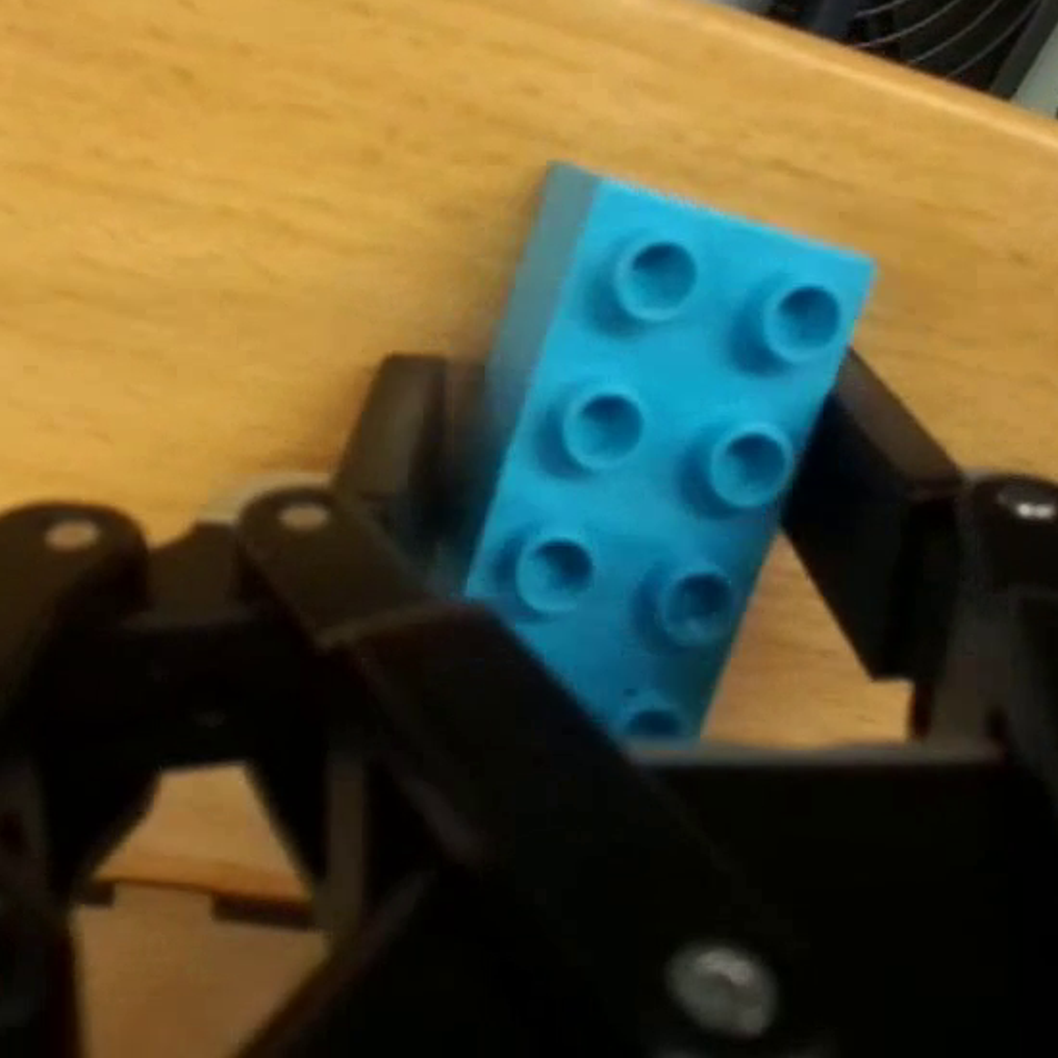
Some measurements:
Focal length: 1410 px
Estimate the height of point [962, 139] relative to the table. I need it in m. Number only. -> 0.000
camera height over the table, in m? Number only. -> 0.157
